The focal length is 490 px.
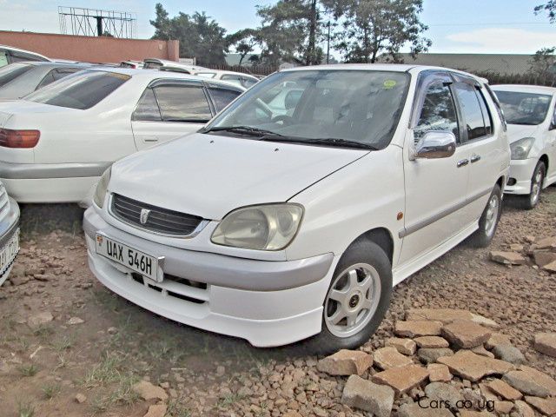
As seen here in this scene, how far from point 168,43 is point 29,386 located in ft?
98.2

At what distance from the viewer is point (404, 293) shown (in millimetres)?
3643

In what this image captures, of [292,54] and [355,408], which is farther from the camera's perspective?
[292,54]

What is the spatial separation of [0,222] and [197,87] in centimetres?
272

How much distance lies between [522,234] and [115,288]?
443 cm

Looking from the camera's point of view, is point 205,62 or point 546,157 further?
point 205,62

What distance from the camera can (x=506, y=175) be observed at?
16.1 feet

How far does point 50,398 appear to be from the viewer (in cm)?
228

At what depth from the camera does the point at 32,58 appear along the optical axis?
30.7 ft

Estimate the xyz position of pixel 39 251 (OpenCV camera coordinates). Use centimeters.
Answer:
(-191, 34, 392)

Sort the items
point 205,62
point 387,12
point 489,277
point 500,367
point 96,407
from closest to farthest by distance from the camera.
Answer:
point 96,407, point 500,367, point 489,277, point 387,12, point 205,62

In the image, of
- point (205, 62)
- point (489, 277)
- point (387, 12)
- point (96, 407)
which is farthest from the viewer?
point (205, 62)

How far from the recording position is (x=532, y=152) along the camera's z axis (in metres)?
6.24

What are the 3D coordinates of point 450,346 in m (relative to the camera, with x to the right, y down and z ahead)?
(1.01, 0.81, 2.88)

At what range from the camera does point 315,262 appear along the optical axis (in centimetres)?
235

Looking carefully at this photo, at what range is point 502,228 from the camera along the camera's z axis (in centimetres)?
559

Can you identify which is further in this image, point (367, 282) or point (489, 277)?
point (489, 277)

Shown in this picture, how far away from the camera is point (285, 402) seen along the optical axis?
92.8 inches

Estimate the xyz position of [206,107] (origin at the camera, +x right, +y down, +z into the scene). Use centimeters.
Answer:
(-76, -108, 523)

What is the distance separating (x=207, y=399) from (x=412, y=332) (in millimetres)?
1296

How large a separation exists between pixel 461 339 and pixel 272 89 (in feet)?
7.37

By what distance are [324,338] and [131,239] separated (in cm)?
115

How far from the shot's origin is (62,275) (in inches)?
141
